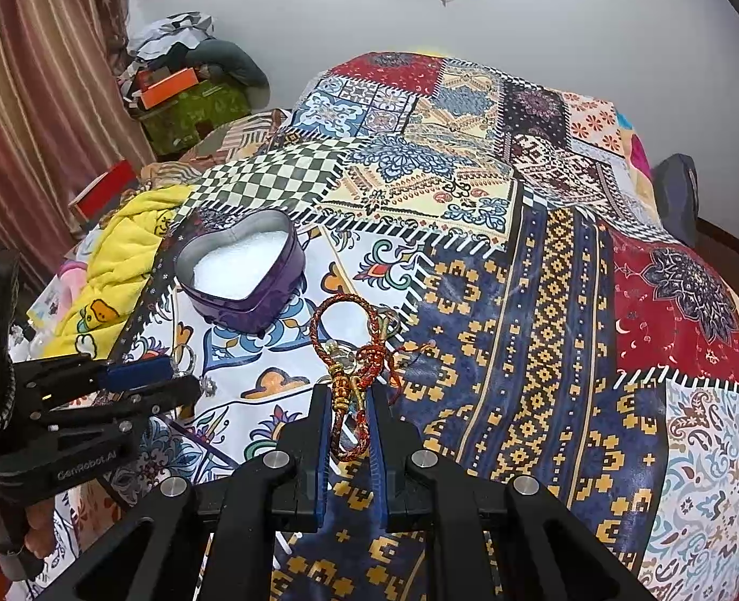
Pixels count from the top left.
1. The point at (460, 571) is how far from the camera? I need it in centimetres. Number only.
4.3
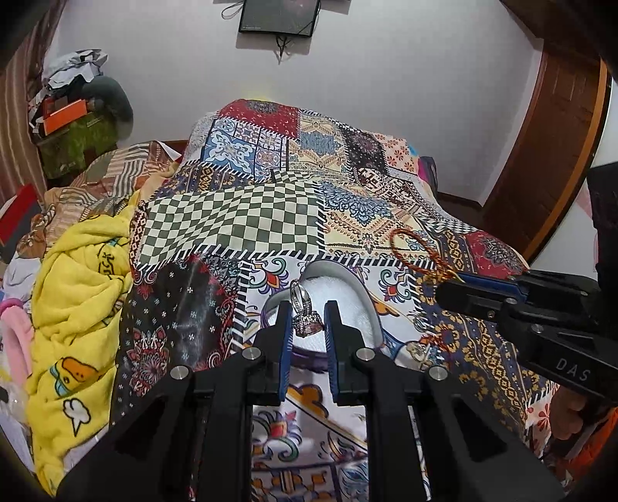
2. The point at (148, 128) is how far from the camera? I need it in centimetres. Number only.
111.7
